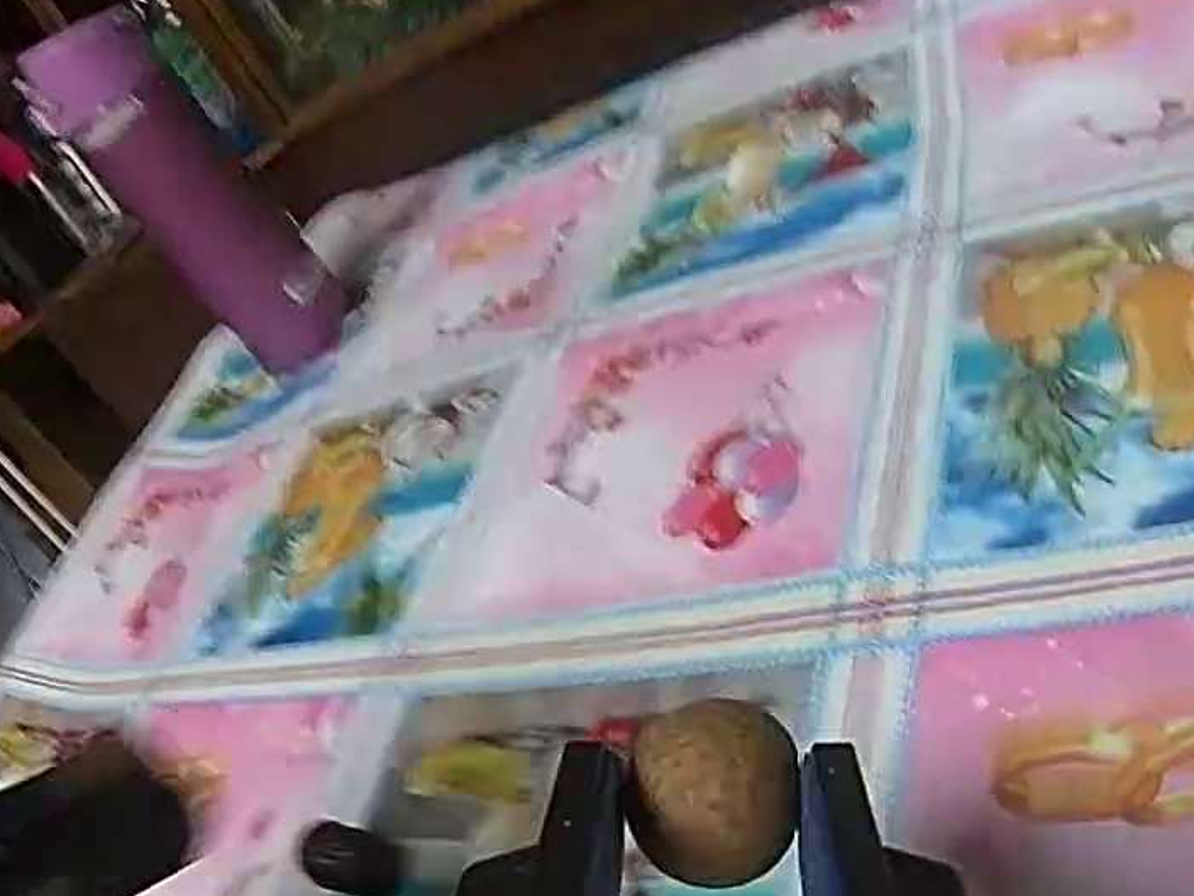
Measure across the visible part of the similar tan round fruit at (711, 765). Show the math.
Physical span ≈ 2.3 cm
Edge pixels: (711, 698), (711, 890)
Span in the image = 890 − 698 = 192 px
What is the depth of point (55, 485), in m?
1.921
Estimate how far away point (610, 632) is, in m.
0.257
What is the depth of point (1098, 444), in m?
0.223
